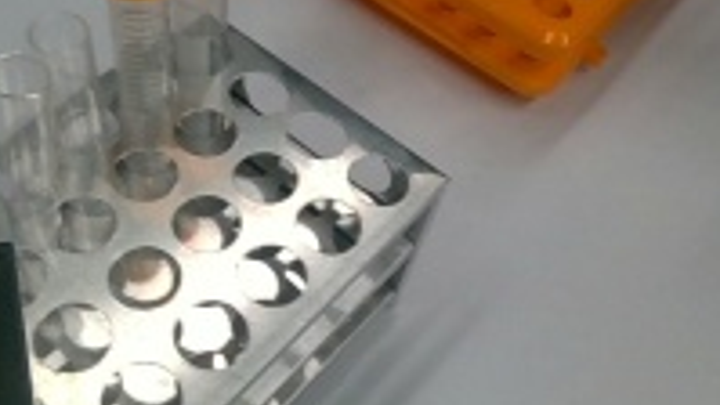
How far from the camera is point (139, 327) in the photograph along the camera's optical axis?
0.19m

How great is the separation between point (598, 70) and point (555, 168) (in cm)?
7.4

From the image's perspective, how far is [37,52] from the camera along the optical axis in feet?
0.63

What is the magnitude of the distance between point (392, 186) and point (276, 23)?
16.1cm

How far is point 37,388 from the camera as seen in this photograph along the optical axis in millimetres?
177

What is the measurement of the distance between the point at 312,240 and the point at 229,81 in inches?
2.44

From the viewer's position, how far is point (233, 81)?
0.806ft

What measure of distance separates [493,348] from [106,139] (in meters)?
0.16

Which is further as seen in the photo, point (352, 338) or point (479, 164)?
point (479, 164)

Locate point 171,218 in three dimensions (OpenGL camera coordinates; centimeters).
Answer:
(-5.1, -0.4, -21.2)

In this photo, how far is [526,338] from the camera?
298 millimetres

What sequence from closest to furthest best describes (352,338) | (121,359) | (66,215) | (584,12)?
1. (121,359)
2. (66,215)
3. (352,338)
4. (584,12)

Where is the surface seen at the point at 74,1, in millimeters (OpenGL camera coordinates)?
(-131, 92, -356)

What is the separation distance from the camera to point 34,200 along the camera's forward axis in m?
0.21

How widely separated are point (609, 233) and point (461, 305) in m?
0.08

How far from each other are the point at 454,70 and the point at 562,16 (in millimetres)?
56

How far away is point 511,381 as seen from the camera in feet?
0.94

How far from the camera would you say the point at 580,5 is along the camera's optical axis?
34.4 centimetres

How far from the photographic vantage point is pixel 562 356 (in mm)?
296

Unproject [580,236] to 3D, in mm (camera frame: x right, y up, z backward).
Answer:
(92, -15, -332)

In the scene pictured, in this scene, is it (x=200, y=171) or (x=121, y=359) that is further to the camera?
(x=200, y=171)

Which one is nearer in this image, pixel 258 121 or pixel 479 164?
pixel 258 121

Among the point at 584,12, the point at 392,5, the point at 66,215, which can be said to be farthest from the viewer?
the point at 392,5
